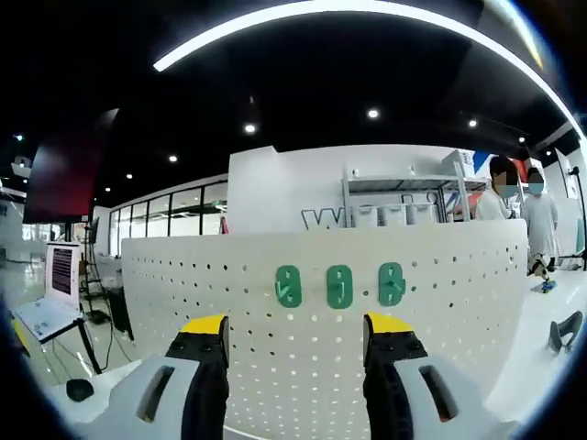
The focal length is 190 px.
Which sits closer to the camera, pixel (271, 174) or the white perforated pegboard panel located at (274, 302), in this frame? Reply in plain English.
The white perforated pegboard panel located at (274, 302).

Straight-line distance, the white perforated pegboard panel located at (274, 302) to pixel (400, 168) (metres)? Reply in plain English.
They're about 2.9 m apart.

Check which of pixel (295, 366) and pixel (238, 166) is farther from the camera. Reply in plain English.
Pixel (238, 166) lies farther out.

Is pixel (400, 168) in front of pixel (373, 217), as seen from the camera? Reply YES or NO.
NO

what is distance of pixel (239, 220) to the camera
In metres, please. Reply in plain English.
Roughly 2.7 m from the viewpoint.

